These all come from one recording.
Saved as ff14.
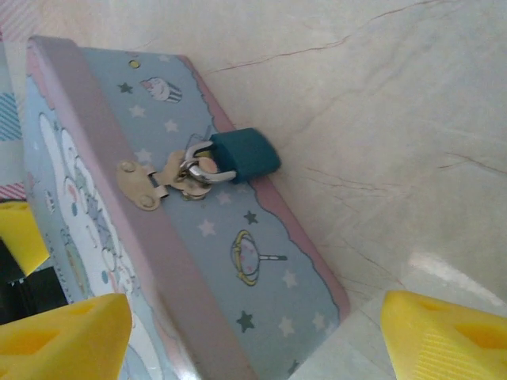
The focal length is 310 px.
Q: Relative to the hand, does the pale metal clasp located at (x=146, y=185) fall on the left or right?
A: left
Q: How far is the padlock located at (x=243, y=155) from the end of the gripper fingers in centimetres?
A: 6.5 cm
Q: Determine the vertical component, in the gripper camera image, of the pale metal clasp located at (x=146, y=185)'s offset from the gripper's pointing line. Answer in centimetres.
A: up: 2.5 cm
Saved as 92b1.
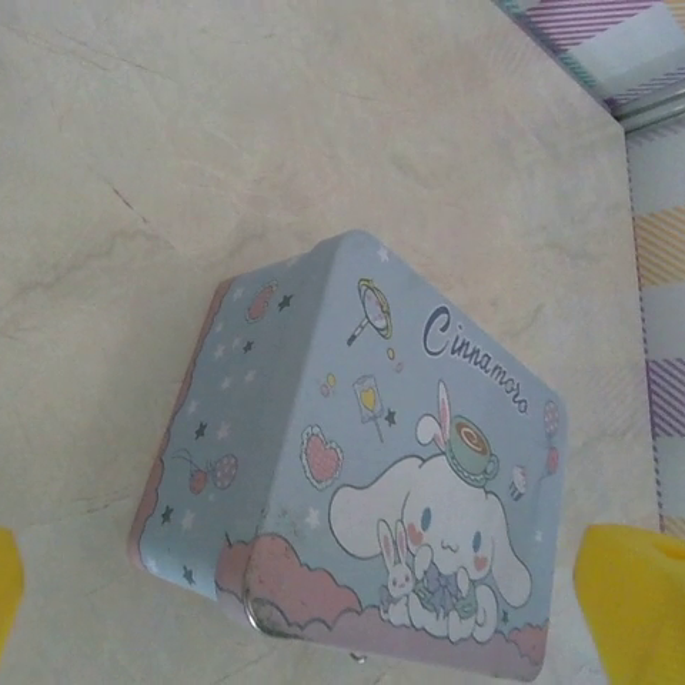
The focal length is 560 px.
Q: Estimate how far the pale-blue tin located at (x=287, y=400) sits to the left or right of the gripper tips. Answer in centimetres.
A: left: 0.2 cm
